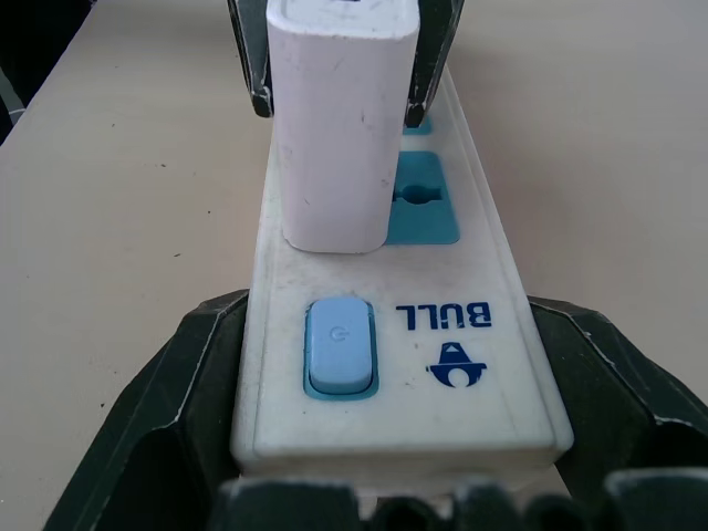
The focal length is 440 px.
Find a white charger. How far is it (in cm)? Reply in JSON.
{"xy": [333, 133], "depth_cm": 7.5}
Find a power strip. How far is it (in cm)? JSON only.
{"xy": [465, 344], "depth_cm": 8.1}
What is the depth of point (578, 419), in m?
0.07
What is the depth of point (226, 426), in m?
0.07
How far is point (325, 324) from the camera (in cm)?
7.9
